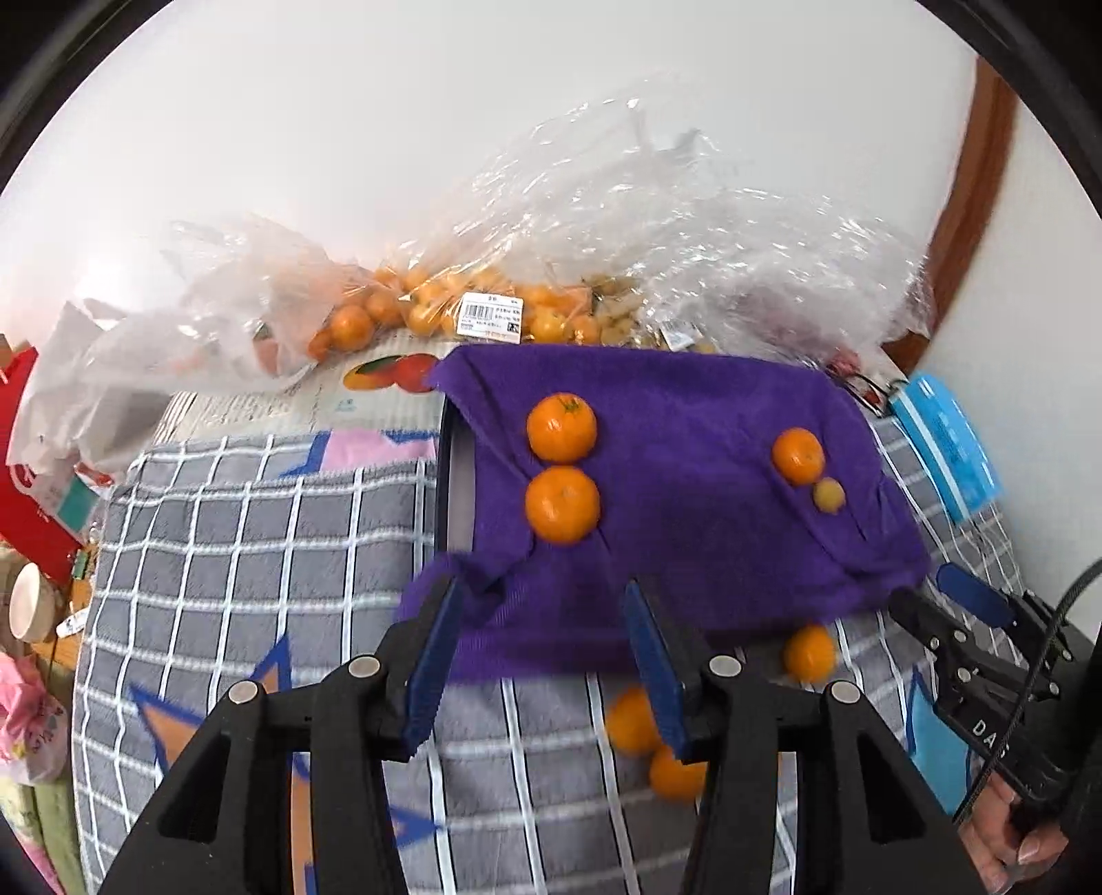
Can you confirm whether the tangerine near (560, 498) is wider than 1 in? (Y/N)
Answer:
Y
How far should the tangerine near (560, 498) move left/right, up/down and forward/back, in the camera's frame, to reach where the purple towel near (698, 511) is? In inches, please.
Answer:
3.5 in right, 0.4 in down, 1.5 in forward
